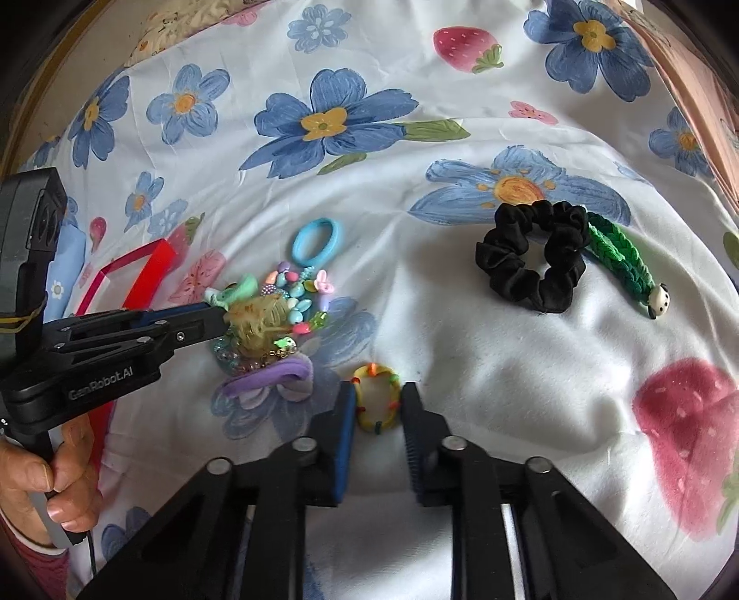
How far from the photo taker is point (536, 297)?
0.12m

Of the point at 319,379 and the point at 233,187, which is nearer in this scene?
the point at 319,379

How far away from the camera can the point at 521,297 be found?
0.404 feet

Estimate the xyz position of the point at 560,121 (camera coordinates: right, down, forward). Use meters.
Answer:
(0.274, -0.287, 0.276)

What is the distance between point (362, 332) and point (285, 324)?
0.157 ft

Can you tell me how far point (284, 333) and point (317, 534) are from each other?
109mm

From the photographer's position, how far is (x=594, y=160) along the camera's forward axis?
0.671ft

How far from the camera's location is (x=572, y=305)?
12.0 cm

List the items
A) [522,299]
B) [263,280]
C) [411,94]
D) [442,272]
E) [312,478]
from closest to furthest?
1. [312,478]
2. [522,299]
3. [442,272]
4. [263,280]
5. [411,94]

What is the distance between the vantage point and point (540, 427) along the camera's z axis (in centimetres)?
9.2

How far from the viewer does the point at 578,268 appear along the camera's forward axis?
114mm

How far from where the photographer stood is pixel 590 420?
0.09 meters

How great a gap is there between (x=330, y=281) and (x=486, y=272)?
0.313 ft

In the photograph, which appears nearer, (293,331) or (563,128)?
(293,331)

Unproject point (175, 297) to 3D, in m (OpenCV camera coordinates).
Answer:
(-0.204, -0.020, 0.240)

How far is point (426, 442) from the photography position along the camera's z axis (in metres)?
0.08

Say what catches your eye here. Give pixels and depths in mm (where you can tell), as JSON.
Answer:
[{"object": "small yellow beaded ring", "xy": [377, 403]}, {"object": "black scrunchie", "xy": [536, 256], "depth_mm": 133}]

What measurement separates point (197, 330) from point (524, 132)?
1.245 ft
